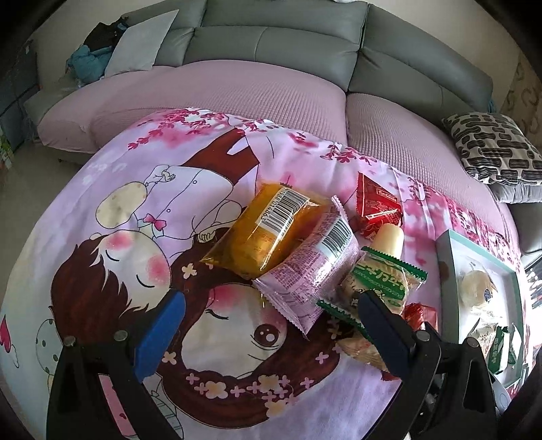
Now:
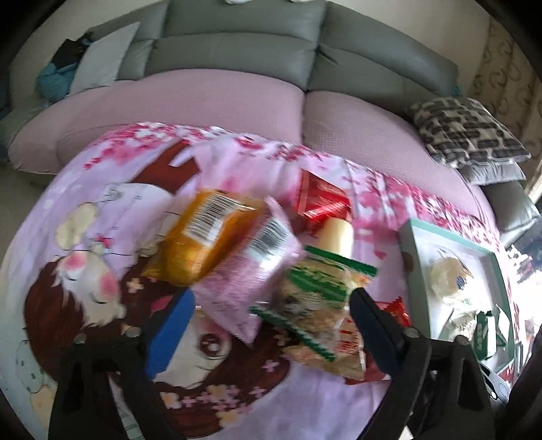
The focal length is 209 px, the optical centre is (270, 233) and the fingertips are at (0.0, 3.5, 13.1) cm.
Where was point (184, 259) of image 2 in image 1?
[254, 248]
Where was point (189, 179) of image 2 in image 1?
[248, 169]
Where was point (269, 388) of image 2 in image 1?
[318, 380]
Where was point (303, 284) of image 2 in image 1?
[367, 282]
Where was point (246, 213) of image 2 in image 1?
[311, 209]
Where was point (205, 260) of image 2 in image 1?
[273, 251]
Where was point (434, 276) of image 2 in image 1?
[464, 287]
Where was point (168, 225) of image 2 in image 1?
[227, 213]
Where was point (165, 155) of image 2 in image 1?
[220, 142]
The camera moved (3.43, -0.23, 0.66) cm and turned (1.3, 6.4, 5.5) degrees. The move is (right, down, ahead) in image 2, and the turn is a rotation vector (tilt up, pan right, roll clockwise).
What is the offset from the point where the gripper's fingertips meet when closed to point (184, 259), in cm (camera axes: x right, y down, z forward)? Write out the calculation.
Same point in image 1: (254, 248)
Lens distortion: too large to triangulate
Depth: about 13.6 cm
Right of the camera: about -6.0 cm
Down from the camera: about 1.8 cm
Offset = (right, down, depth) - fingertips = (-6.0, 1.8, 13.6) - (0.0, 3.5, 13.1) = (-6.0, -1.7, 0.5) cm
Between the fingers? no
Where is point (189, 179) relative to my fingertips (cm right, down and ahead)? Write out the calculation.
Same point in image 1: (248, 169)
Lens distortion: too large to triangulate
Depth: about 21.9 cm
Right of the camera: about -9.1 cm
Down from the camera: about -6.1 cm
Offset = (right, down, depth) - fingertips = (-9.1, -6.1, 21.9) - (0.0, 3.5, 13.1) = (-9.1, -9.6, 8.8) cm
Between the fingers? no
